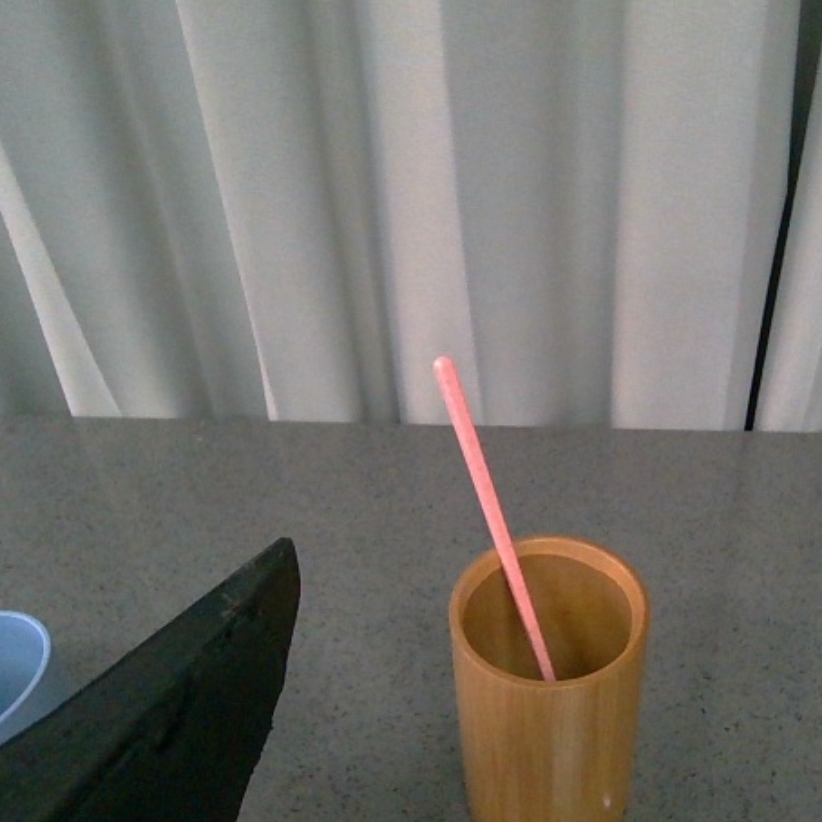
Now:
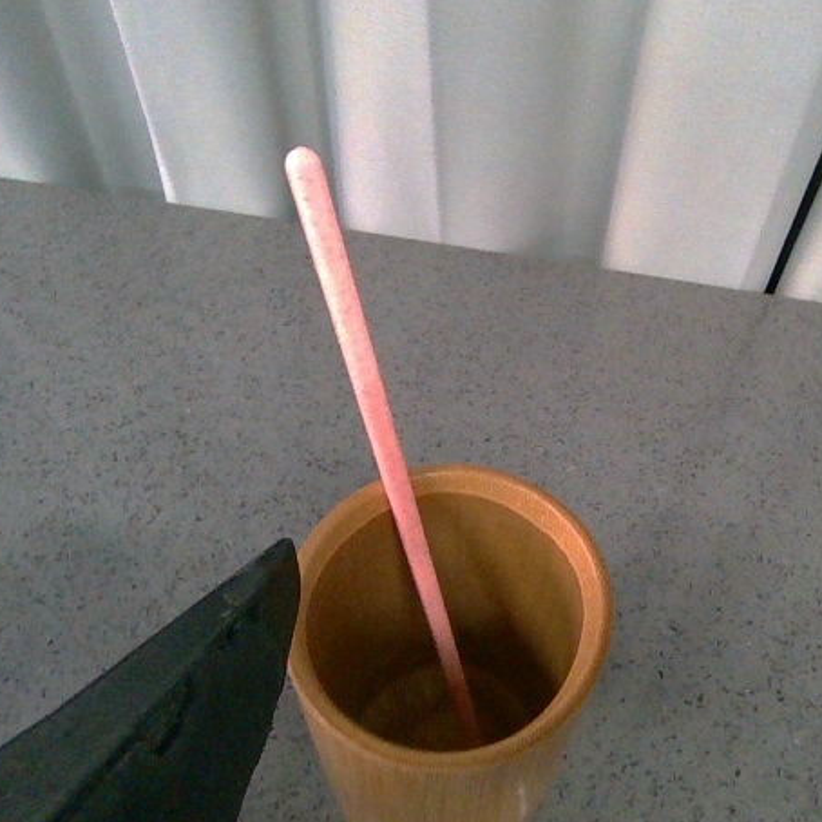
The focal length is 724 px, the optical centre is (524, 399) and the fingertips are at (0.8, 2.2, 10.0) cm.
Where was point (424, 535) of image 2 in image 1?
[524, 582]
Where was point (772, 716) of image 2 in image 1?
[794, 731]
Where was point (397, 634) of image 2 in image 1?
[510, 664]
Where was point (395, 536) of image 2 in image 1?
[505, 587]
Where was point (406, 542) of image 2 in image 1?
[513, 586]
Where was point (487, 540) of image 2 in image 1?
[562, 589]
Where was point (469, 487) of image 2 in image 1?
[548, 549]
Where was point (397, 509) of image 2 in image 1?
[506, 563]
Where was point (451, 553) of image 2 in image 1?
[540, 601]
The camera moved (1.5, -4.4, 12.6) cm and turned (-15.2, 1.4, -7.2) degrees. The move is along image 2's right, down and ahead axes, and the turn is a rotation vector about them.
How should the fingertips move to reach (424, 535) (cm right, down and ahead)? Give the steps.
Same point in image 1: (524, 582)
Lens distortion: small
With the camera's turn undone = (524, 582) rotated by (15.2, -1.4, 7.2) degrees = (496, 384)
Disparity in y = 384 - 535 = -151 px
Pixels from centre = 384 - 399 = -15 px
Depth = (focal length · move down - pixels from centre · move ahead) / disparity = (724 · (-4.4) - (-15) · 12.6) / (-151) = (-3185.6 - (-189)) / (-151) = -2996.6 / (-151) = 19.8 cm
Right of the camera = (x - centre x) · depth / focal length = (424 - 524) · 19.8 / 724 = -2.7 cm
Down from the camera = (y - centre y) · depth / focal length = (535 - 399) · 19.8 / 724 = 3.7 cm
From the fingertips = (right, down, depth) - fingertips = (-2.7, 3.7, 19.8) - (0.8, 2.2, 10.0) = (-3.5, 1.5, 9.8) cm
Would the fingertips close on that exact spot? no
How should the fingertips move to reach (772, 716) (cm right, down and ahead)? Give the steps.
Same point in image 1: (794, 731)
Lens distortion: small
With the camera's turn undone = (794, 731) rotated by (15.2, -1.4, 7.2) degrees = (724, 545)
Disparity in y = 545 - 716 = -171 px
Pixels from centre = 545 - 399 = 146 px
Depth = (focal length · move down - pixels from centre · move ahead) / disparity = (724 · (-4.4) - 146 · 12.6) / (-171) = (-3185.6 - 1839.6) / (-171) = -5025.2 / (-171) = 29.4 cm
Right of the camera ≈ 10.2 cm
Down from the camera ≈ 13.0 cm
From the fingertips = (right, down, depth) - fingertips = (10.2, 13.0, 29.4) - (0.8, 2.2, 10.0) = (9.4, 10.8, 19.4) cm
Would the fingertips close on that exact spot? no
